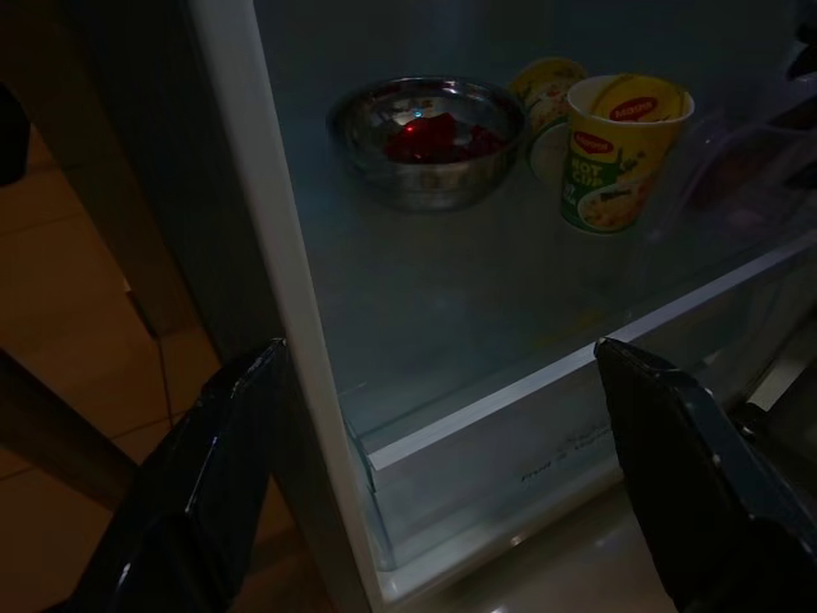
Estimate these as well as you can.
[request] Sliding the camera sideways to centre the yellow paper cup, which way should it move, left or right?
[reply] right
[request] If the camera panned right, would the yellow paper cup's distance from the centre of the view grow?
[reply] no
